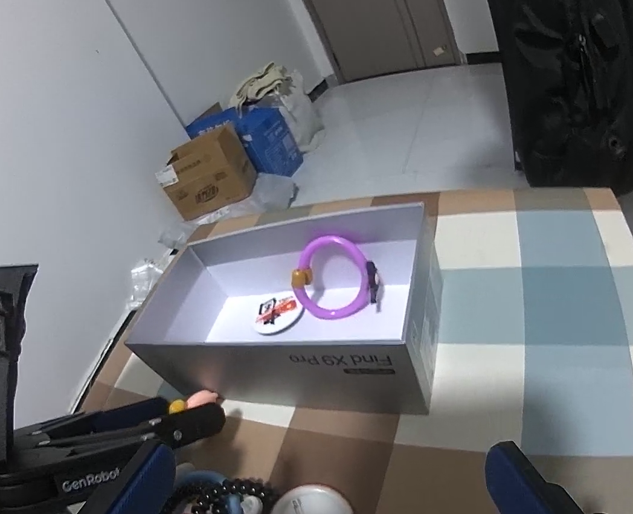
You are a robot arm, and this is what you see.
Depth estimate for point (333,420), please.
Estimated at 18.7 cm.
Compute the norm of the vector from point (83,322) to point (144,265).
Best guess: 26.2 cm.
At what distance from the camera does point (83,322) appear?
93.8 cm or so.
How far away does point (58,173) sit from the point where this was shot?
About 88.6 cm from the camera.
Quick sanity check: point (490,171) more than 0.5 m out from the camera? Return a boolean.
true
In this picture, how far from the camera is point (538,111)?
Around 36.5 cm.
